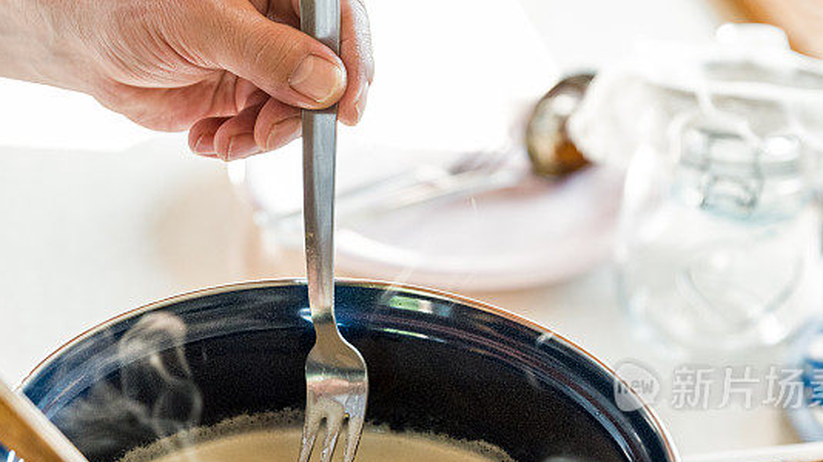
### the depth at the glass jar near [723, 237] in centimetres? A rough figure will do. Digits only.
103

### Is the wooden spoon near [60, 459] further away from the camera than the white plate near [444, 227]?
No.

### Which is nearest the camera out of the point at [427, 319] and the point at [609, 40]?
point at [427, 319]

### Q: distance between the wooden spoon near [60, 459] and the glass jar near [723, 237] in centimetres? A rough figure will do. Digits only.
52

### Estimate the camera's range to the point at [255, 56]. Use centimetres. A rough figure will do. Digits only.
80

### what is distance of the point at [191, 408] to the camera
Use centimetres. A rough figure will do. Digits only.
79

